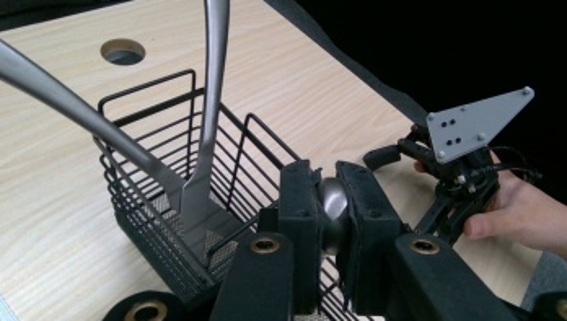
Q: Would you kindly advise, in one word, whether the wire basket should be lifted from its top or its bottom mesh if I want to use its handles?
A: Top
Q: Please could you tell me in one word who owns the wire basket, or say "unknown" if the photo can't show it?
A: Unknown
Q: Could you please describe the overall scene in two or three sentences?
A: A black wire basket stands on a light wood-grain tabletop with metal utensils leaning inside it, while dark gripper jaws in the foreground hold a shiny metal object. On the right, a person's hand is holding another black device with a light grey plate attached. The area beyond the table is very dark.
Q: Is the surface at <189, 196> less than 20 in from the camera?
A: yes
